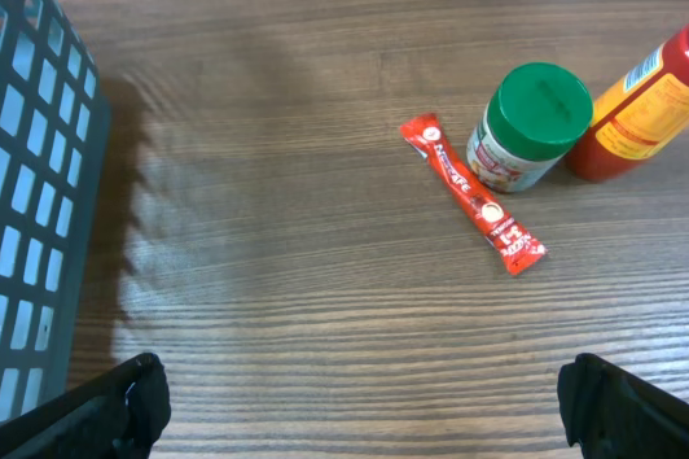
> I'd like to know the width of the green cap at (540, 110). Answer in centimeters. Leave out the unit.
6.7
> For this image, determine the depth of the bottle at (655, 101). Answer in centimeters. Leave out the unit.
27.3
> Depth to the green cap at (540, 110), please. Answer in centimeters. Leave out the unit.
28.0
